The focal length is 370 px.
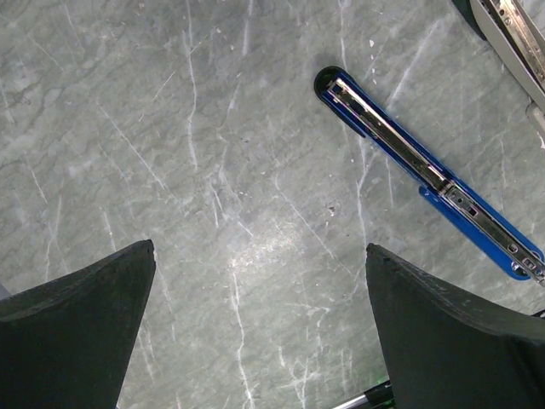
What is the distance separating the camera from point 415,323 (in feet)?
0.319

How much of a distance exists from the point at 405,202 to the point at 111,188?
0.871 ft

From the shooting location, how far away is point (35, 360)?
75 millimetres

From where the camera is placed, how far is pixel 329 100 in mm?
281

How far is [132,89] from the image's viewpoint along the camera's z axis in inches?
11.81

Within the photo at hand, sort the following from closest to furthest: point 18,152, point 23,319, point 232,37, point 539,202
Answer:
1. point 23,319
2. point 232,37
3. point 18,152
4. point 539,202

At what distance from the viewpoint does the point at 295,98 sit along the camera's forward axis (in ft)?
1.003

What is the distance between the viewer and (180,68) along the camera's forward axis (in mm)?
296

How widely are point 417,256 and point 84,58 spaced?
341 mm

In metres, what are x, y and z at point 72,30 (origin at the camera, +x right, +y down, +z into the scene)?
(-0.156, -0.136, 0.285)

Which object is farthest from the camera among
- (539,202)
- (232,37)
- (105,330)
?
(539,202)

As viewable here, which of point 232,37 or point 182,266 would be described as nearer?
point 232,37

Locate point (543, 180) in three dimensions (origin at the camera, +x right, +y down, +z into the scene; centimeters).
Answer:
(25.0, -2.2, 33.4)

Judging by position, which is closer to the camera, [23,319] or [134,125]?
[23,319]

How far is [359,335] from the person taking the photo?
1.257 ft

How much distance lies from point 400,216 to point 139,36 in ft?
0.889

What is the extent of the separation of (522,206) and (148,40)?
361mm

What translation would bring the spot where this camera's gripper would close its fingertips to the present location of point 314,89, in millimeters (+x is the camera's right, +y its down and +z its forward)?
(38, -106, 133)

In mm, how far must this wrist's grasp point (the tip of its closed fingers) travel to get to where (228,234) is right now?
197

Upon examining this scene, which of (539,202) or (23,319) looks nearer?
(23,319)

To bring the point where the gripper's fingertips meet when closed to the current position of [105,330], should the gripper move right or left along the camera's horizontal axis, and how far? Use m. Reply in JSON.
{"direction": "left", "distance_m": 0.043}

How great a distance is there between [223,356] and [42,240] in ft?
0.694

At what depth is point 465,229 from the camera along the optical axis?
335 mm

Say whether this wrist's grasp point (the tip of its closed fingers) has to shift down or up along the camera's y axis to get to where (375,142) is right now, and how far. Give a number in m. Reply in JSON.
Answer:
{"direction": "up", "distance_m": 0.068}

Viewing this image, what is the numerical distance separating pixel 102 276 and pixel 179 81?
0.230 meters

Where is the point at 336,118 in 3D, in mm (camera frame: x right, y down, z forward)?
(54, -73, 312)

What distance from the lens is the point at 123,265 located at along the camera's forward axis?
11.8 cm
